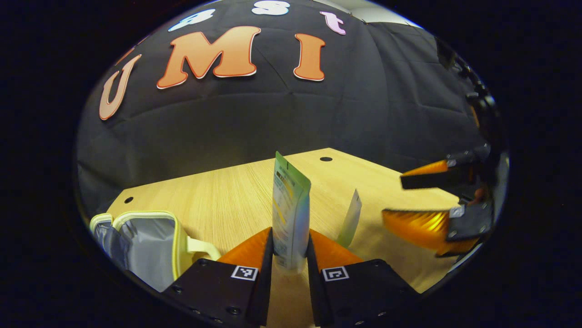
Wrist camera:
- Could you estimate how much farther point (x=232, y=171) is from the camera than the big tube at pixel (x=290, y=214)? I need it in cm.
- It's 44.2 cm deeper.
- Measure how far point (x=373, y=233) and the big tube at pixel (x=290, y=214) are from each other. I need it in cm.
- Somewhere around 23.0 cm.
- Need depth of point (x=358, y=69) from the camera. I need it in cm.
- 59.0 cm.
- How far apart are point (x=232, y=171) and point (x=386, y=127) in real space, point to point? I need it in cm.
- About 97.2 cm.
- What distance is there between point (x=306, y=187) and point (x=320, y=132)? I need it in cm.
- Around 67.0 cm, point to point.
